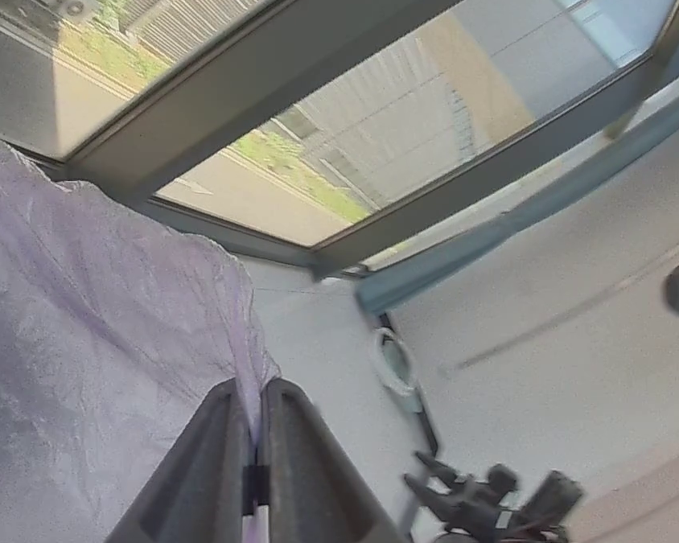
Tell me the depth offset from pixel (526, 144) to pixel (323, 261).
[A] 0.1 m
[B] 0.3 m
B
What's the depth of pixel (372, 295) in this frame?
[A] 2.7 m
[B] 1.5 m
A
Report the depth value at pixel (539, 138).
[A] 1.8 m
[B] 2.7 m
A
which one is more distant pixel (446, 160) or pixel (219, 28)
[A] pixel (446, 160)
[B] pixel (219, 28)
A
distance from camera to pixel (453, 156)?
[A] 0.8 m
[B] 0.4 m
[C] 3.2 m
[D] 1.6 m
D
